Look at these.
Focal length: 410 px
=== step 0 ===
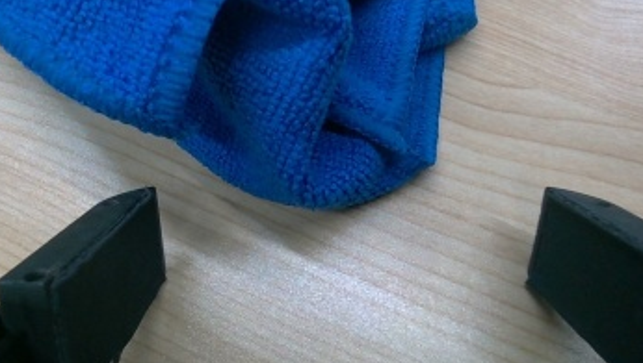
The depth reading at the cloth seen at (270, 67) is 7.9 cm.
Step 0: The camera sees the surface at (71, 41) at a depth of 7.6 cm.
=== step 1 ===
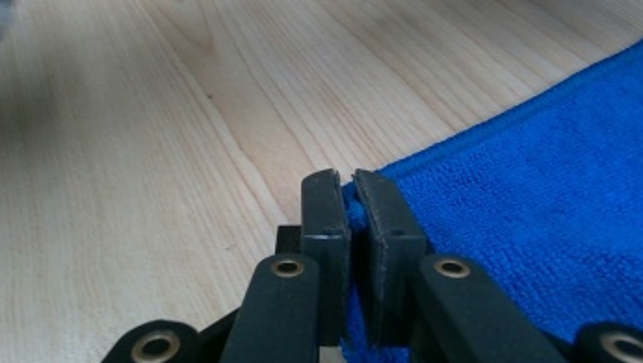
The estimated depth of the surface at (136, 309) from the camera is 11.7 cm.
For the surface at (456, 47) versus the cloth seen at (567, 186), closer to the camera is the cloth seen at (567, 186).
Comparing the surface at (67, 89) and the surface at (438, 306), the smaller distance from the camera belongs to the surface at (438, 306).
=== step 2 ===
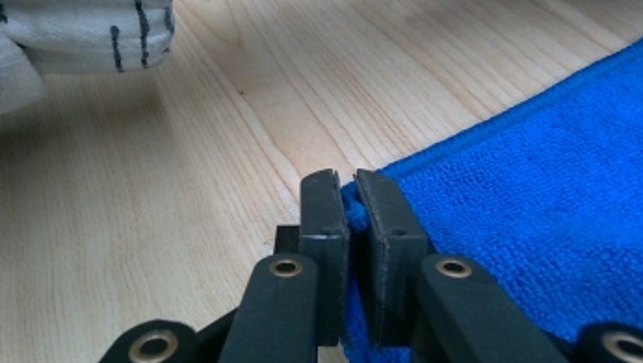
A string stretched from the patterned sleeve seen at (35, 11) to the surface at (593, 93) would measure 17.9 cm.
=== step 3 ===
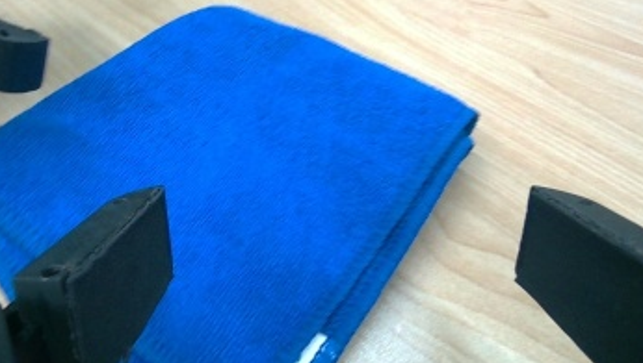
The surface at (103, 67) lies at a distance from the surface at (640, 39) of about 27.0 cm.
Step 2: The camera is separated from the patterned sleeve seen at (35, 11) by 11.2 cm.
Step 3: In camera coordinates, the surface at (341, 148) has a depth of 15.1 cm.
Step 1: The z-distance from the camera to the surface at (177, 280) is 12.1 cm.
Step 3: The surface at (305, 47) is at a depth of 17.7 cm.
